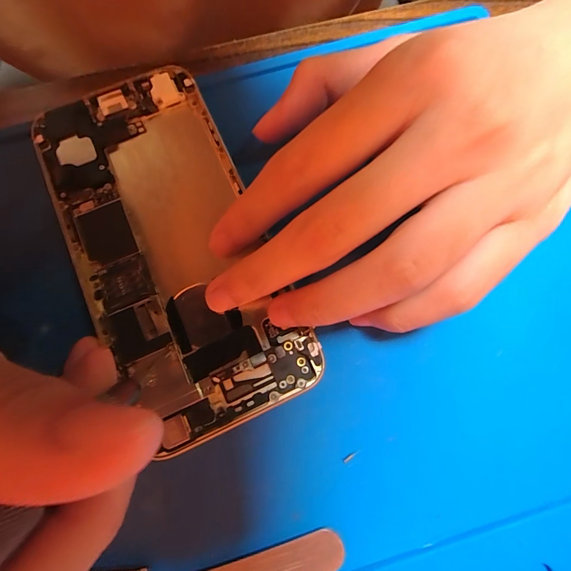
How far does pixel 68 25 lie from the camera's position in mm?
193

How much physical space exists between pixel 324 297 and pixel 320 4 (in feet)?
0.708

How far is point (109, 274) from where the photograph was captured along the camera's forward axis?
11.4 centimetres

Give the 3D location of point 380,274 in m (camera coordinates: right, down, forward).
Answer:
(0.023, -0.003, 0.078)

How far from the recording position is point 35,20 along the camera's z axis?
7.26 inches

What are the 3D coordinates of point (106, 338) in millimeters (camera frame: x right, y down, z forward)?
(-60, 18, 107)

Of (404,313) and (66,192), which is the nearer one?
(404,313)

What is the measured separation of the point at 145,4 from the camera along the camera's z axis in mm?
187

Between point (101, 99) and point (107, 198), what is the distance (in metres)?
0.043

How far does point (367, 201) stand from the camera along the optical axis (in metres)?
0.078

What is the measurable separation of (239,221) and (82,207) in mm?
62

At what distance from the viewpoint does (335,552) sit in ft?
0.314

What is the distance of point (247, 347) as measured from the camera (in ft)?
0.364

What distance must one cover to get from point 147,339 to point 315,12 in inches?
9.03

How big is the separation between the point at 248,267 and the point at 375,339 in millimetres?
51

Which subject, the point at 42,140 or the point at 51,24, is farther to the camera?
the point at 51,24

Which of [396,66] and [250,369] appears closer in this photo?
[396,66]

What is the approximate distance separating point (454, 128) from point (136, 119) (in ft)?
0.385

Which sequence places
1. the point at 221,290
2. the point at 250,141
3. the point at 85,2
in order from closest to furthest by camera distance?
the point at 221,290
the point at 250,141
the point at 85,2

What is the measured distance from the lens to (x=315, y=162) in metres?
0.084

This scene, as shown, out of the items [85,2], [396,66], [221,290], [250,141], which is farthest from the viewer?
[85,2]

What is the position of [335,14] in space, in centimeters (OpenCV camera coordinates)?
(3.2, -17.5, 20.6)

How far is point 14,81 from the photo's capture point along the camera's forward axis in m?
0.400
